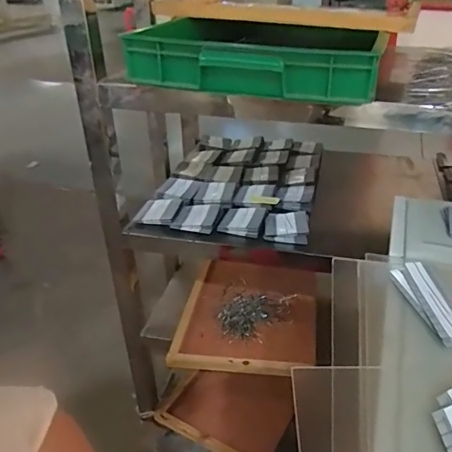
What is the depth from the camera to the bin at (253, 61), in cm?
69.6
